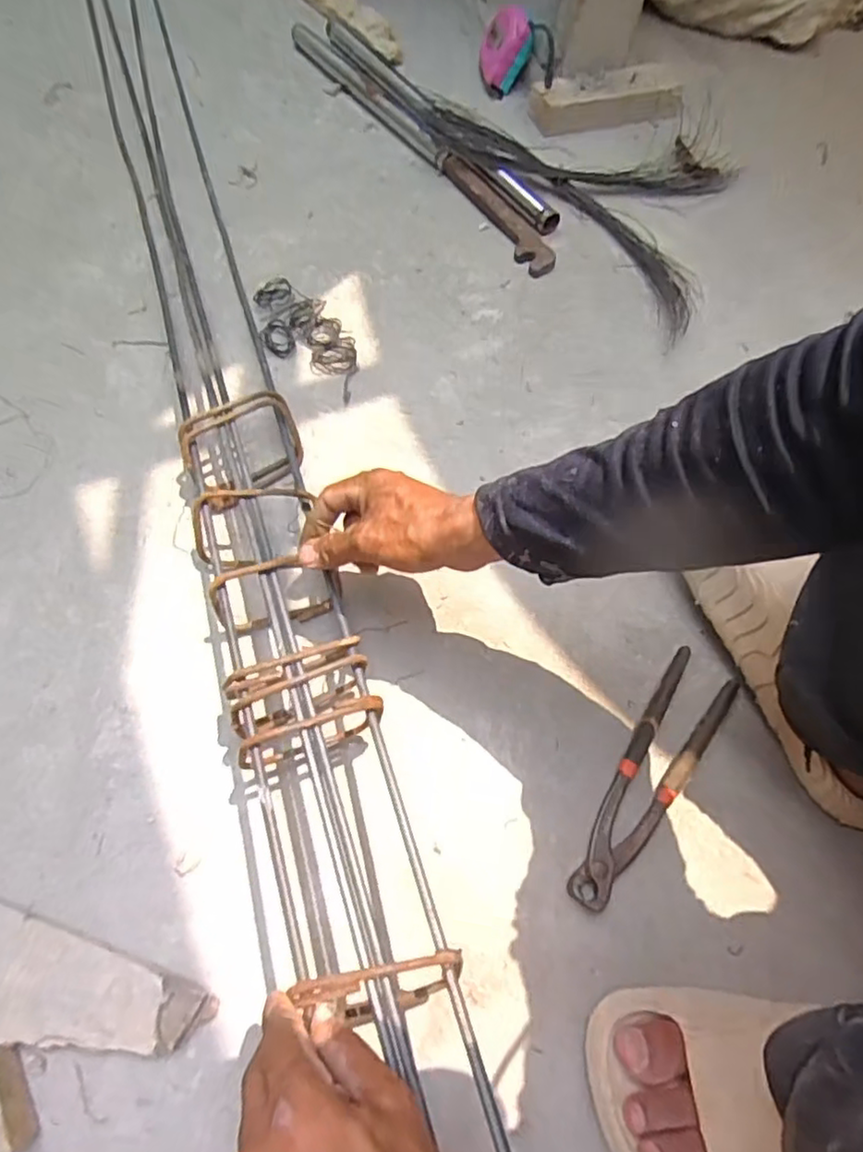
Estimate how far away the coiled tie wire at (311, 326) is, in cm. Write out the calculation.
Edge pixels: (253, 299), (357, 365)
Actual size across the line of sight ≈ 12.8 cm
Size in pixels = √((357 - 253)² + (365 - 299)²) = 123 px
Focal length ≈ 660 px
Distance from the camera = focal length · actual size / size in pixels = 660 · 12.8 / 123 = 68.7 cm
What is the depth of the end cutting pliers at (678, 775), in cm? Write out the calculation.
Edge pixels: (731, 678), (603, 911)
Actual size across the line of sight ≈ 21.0 cm
Size in pixels = √((731 - 603)² + (911 - 678)²) = 266 px
Distance from the camera = focal length · actual size / size in pixels = 660 · 21.0 / 266 = 52.1 cm
